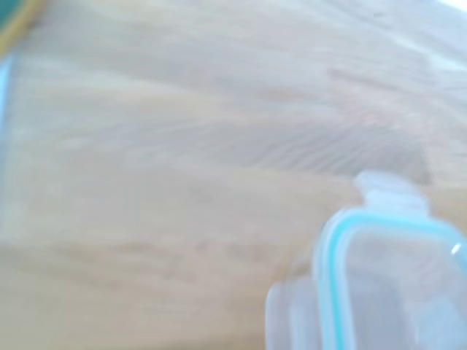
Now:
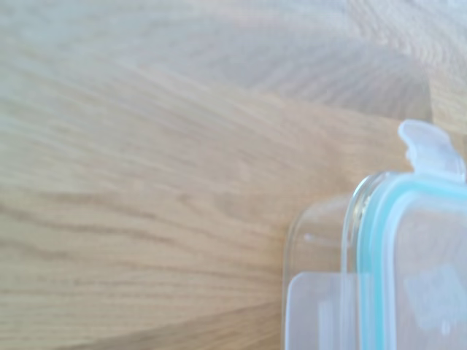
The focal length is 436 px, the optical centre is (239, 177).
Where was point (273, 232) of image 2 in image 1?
[276, 272]
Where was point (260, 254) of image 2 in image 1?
[266, 288]
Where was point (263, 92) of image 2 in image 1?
[261, 168]
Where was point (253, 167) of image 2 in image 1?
[256, 222]
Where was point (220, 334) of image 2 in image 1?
out of view
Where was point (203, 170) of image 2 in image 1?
[215, 224]
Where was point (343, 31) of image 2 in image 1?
[329, 118]
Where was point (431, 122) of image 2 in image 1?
[429, 181]
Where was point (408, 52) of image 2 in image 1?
[398, 127]
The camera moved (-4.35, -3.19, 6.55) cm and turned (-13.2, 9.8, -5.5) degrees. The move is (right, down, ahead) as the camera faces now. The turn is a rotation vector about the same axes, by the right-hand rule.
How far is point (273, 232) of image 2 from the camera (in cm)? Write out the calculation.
Same point in image 1: (276, 272)
Lens distortion: small
With the camera's turn undone = (276, 272) rotated by (13.2, -9.8, 5.5) degrees = (197, 170)
Shift in x = 197 - 273 = -76 px
Pixels from centre = 197 - 239 = -42 px
Depth = (focal length · move right - pixels from centre · move ahead) / shift = (436 · (-4.35) - (-42) · 6.55) / (-76) = (-1896.6 - (-275.1)) / (-76) = -1621.5 / (-76) = 21.3 cm
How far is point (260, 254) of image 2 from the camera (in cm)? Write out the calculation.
Same point in image 1: (266, 288)
Lens distortion: small
With the camera's turn undone = (266, 288) rotated by (13.2, -9.8, 5.5) degrees = (186, 184)
Shift in x = 186 - 260 = -74 px
Pixels from centre = 186 - 239 = -53 px
Depth = (focal length · move right - pixels from centre · move ahead) / shift = (436 · (-4.35) - (-53) · 6.55) / (-74) = (-1896.6 - (-347.15)) / (-74) = -1549.45 / (-74) = 20.9 cm
